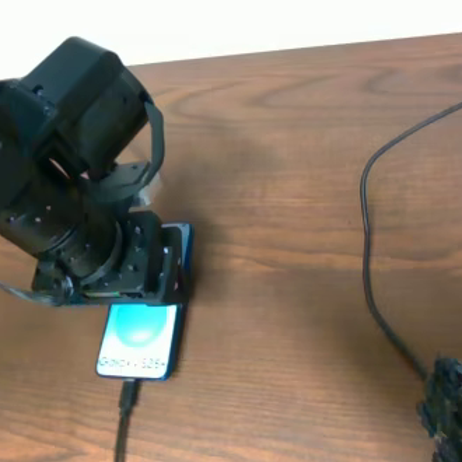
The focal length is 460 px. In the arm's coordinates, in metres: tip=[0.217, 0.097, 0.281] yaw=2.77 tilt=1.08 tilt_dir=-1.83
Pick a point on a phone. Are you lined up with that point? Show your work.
Phone: pixel (143, 328)
Where the gripper would land, going straight down: below the picture
Error right in the picture ≈ -0.092 m
Error up in the picture ≈ 0.154 m
Picture right, in the arm's axes = (cos(yaw), sin(yaw)) = (cos(2.77), sin(2.77)) = (-0.932, 0.363)
Picture up, in the arm's axes = (-sin(yaw), cos(yaw)) = (-0.363, -0.932)
Move = error right * picture right + error up * picture up = -0.092 * (-0.932, 0.363) + 0.154 * (-0.363, -0.932) = (0.030, -0.177) m
New position = tip + move = (0.217, 0.097) + (0.030, -0.177) = (0.247, -0.080) m
Length of the move = sqrt(0.030^2 + (-0.177)^2) = 0.180 m
Lined up (within 0.02 m)? 0.180 >= 0.02, so no
